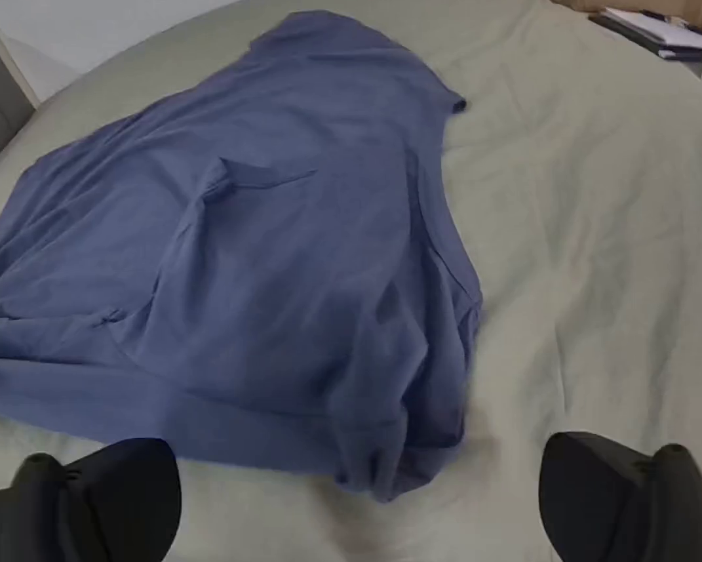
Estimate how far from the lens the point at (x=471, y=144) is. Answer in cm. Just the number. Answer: 25.5
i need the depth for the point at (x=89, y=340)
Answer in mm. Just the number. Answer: 212
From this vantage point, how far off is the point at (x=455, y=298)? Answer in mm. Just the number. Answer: 185
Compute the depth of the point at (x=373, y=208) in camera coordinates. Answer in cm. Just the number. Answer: 22.8
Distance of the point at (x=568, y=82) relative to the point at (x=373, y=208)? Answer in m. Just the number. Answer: 0.250
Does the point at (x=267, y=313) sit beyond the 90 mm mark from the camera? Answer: yes
